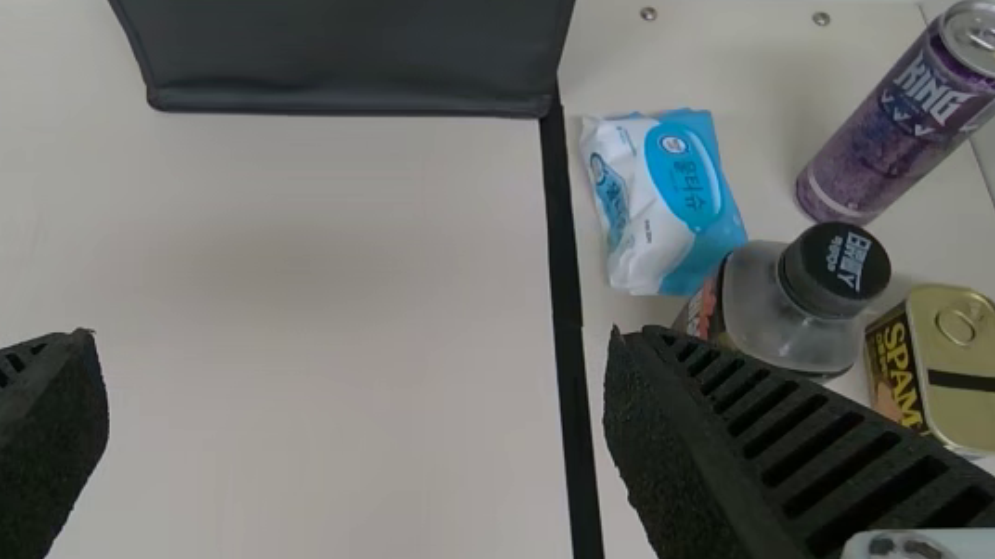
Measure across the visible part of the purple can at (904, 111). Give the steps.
Real size ≈ 5.2 cm
Opposite edges: (879, 88), (949, 151)
Size in the image = √((949 - 879)² + (151 - 88)²) = 94 px
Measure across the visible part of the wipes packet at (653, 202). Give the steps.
Real size ≈ 8.1 cm
Opposite edges: (600, 214), (727, 186)
Size in the image = √((727 - 600)² + (214 - 186)²) = 130 px
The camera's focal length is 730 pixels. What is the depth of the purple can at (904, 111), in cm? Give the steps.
Distance from the camera = focal length × real size / size in the image = 730 × 5.2 / 94 = 40.4 cm
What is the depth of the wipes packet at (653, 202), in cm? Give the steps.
Distance from the camera = focal length × real size / size in the image = 730 × 8.1 / 130 = 45.5 cm
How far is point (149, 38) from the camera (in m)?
0.485
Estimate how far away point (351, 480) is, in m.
0.426
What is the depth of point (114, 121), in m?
0.530
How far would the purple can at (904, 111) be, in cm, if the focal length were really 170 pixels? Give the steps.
Distance from the camera = focal length × real size / size in the image = 170 × 5.2 / 94 = 9.4 cm
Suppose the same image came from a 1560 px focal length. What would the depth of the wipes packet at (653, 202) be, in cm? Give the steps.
Distance from the camera = focal length × real size / size in the image = 1560 × 8.1 / 130 = 97.2 cm
